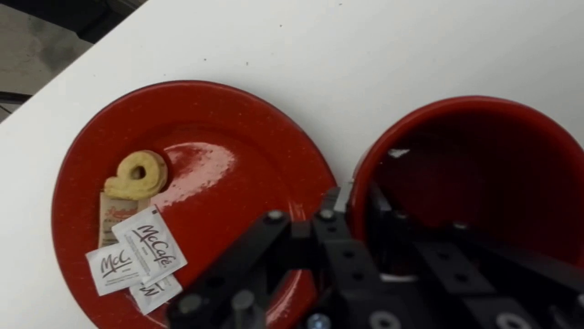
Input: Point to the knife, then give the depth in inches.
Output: There isn't a knife in this view.
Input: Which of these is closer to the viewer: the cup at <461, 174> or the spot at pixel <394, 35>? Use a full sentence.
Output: Between the spot at pixel <394, 35> and the cup at <461, 174>, the nearer to the camera turns out to be the cup at <461, 174>.
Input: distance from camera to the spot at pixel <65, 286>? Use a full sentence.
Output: The spot at pixel <65, 286> appears at a camera distance of 13.1 inches.
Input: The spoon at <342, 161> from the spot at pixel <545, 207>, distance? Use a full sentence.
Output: This image doesn't seem to have a spoon in it.
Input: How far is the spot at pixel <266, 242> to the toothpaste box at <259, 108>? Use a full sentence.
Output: There isn't a toothpaste box in this view.
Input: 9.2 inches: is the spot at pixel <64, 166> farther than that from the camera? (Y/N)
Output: Y
